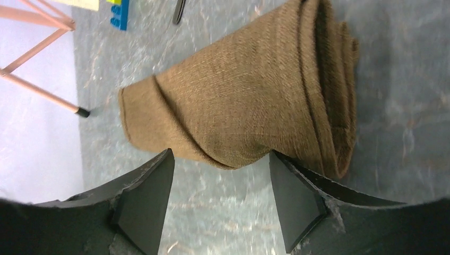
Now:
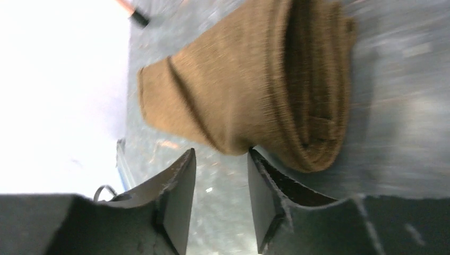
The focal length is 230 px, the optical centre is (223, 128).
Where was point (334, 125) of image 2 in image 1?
moved
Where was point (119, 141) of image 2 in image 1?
hidden
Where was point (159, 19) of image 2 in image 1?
[95, 112]
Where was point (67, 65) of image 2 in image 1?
[28, 153]
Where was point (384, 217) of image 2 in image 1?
on the gripper
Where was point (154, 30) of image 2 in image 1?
[94, 118]
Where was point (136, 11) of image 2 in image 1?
[80, 109]
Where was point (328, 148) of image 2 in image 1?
moved
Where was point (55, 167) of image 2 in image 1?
hidden
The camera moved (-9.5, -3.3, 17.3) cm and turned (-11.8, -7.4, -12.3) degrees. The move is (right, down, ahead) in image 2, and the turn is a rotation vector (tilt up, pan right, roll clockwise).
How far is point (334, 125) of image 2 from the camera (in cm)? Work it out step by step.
Match in image 1: it moved, so can't triangulate
Estimated depth ≈ 10.7 cm
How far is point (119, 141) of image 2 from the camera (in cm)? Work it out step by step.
Match in image 1: hidden, so can't triangulate
Estimated depth ≈ 61.0 cm
